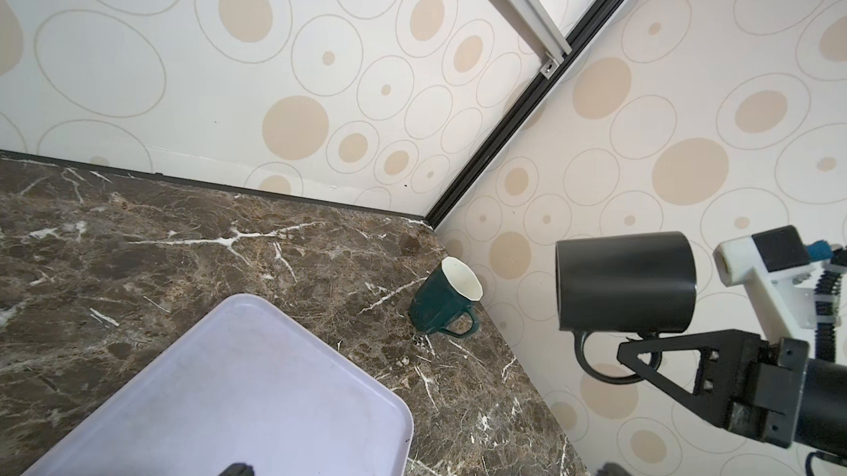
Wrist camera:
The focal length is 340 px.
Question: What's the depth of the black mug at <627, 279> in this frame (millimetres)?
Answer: approx. 273 millimetres

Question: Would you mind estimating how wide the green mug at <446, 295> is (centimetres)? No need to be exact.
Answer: approx. 10 centimetres

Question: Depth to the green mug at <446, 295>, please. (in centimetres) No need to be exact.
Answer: approx. 52 centimetres

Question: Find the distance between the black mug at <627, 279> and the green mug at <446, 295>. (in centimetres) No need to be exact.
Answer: approx. 28 centimetres

